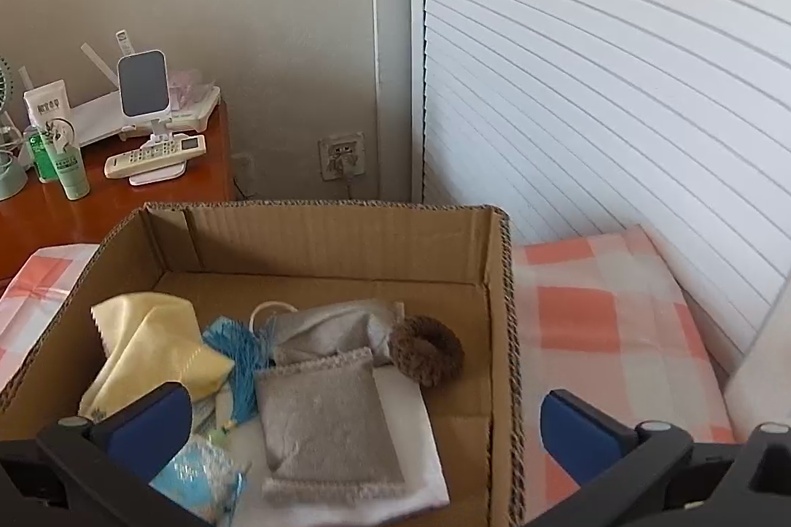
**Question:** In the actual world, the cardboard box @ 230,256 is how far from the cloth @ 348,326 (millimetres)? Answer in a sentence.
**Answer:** Taking depth into account, the cardboard box @ 230,256 and the cloth @ 348,326 are 121 millimetres apart.

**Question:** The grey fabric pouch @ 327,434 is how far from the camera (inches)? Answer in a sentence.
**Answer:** The grey fabric pouch @ 327,434 appears at a camera distance of 10.1 inches.

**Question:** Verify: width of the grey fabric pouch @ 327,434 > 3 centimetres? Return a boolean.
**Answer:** true

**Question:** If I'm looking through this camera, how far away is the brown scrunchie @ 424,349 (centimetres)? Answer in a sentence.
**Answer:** The brown scrunchie @ 424,349 is at a depth of 29.4 centimetres.

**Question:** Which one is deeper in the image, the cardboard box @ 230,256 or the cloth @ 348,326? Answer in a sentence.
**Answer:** From the camera's viewpoint, the farther of the cloth @ 348,326 and the cardboard box @ 230,256 is the cardboard box.

